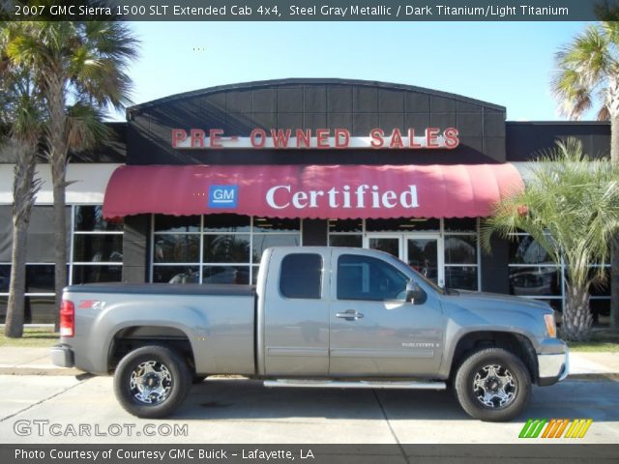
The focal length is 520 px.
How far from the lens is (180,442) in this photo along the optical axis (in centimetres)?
538

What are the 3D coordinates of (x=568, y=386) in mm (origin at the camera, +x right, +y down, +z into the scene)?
(4008, 2390, 8109)

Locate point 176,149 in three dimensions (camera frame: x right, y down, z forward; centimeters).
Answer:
(-356, -222, 1403)

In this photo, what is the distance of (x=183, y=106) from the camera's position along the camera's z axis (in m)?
14.2

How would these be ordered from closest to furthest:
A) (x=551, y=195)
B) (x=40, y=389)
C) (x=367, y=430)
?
(x=367, y=430)
(x=40, y=389)
(x=551, y=195)

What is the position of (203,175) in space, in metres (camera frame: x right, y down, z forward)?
(-2.66, -1.42, 13.16)

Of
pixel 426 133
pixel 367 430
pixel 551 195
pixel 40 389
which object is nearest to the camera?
pixel 367 430

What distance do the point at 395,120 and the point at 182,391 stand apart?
10.0 meters

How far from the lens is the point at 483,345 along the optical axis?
637 centimetres

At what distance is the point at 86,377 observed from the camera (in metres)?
6.48

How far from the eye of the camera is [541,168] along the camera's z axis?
12.0 m

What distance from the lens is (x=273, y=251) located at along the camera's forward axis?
21.4ft

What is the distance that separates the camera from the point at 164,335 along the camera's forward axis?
6277 millimetres

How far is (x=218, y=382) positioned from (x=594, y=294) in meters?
10.5

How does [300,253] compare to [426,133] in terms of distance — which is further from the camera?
[426,133]

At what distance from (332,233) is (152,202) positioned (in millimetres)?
4695

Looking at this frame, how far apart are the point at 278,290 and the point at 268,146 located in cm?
820

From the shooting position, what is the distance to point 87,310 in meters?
6.18

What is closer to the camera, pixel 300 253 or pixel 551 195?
pixel 300 253

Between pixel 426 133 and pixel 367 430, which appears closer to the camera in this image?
pixel 367 430

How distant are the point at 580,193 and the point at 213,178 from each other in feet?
27.6

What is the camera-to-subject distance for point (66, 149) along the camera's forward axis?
12.6 m

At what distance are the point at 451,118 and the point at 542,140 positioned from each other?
8.30 feet
